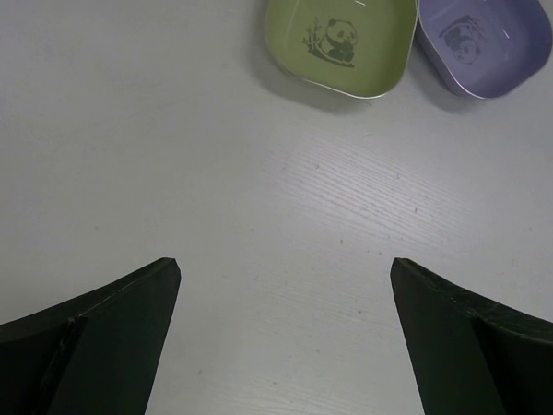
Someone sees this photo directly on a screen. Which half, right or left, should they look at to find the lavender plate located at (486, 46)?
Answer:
right
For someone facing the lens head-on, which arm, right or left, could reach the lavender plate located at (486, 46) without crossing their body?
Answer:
left
